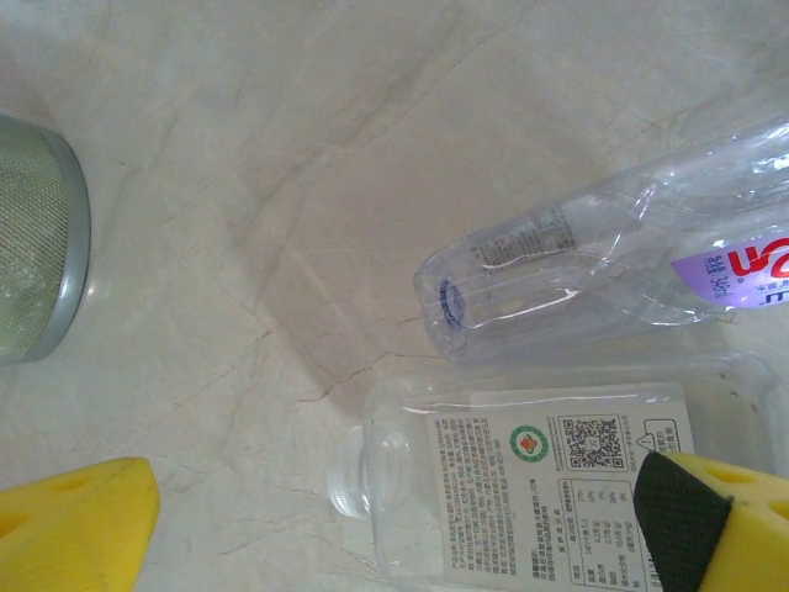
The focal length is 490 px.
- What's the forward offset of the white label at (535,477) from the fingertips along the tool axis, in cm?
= 4.9
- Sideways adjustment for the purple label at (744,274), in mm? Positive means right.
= 97
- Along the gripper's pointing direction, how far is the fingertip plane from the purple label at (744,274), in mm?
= 56
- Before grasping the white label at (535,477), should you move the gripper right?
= yes
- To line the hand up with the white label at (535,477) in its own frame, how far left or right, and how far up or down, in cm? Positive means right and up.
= (4.7, -5.2)
